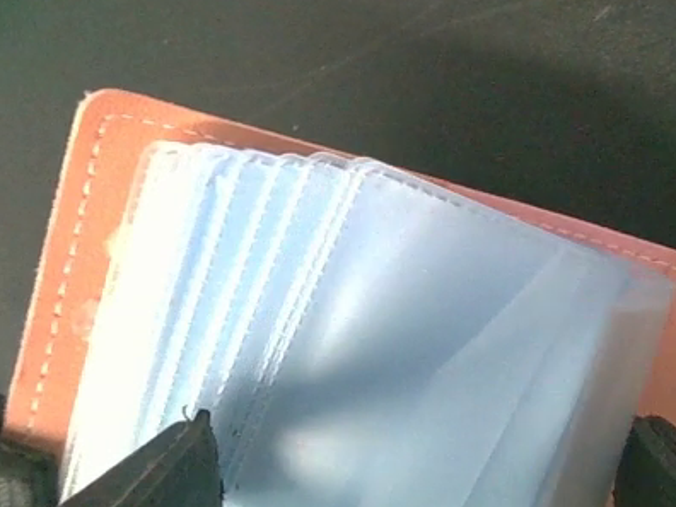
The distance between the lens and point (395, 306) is 3.4in.
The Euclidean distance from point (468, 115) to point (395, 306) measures 2.3in.
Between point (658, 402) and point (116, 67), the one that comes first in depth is point (658, 402).
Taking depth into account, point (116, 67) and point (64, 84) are 1.0in apart.
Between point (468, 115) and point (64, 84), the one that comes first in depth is point (468, 115).
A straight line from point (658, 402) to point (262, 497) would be 2.2in long.
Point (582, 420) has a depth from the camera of 3.1in.
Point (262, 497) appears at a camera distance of 3.7in.
